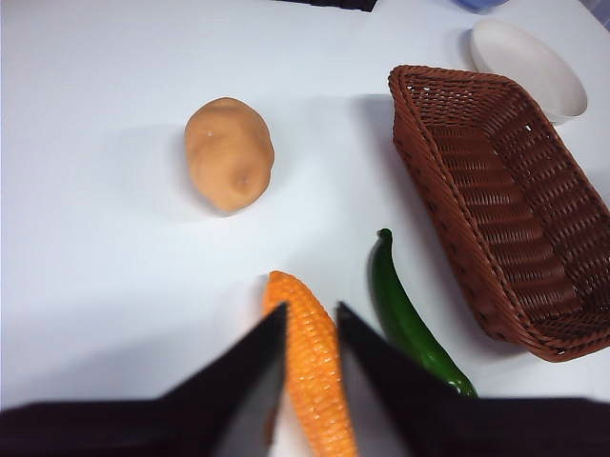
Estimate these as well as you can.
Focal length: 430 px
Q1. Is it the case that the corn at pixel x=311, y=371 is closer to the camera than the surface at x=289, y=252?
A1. Yep.

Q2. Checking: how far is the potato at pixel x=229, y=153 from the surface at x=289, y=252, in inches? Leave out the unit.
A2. 3.8

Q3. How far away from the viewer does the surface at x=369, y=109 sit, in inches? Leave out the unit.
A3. 19.0

